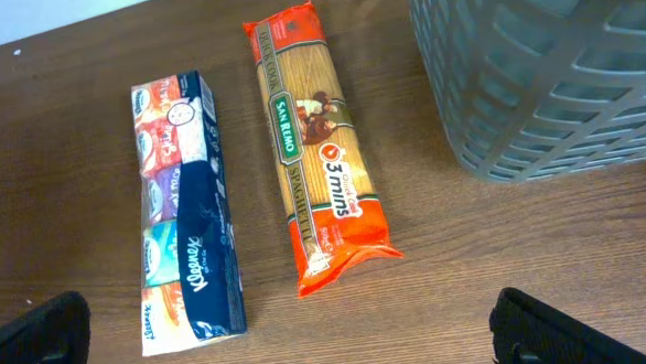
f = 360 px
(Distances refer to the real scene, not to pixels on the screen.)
* **Distance (pixel (415, 4), pixel (419, 13)):** 0.9 inches.
* **camera range to pixel (257, 109):** 15.8 inches.
* **pixel (410, 248) camera range:** 12.7 inches.
* **pixel (161, 229) z distance from camera:** 12.0 inches.
* **pixel (415, 4) or pixel (133, 88) in front:** Pixel (415, 4).
* **sensor-to-pixel (419, 13) distance:** 11.6 inches.
* **Euclidean pixel (133, 88)–pixel (410, 248):** 12.6 inches.
* **pixel (212, 331) observed depth:** 10.9 inches.
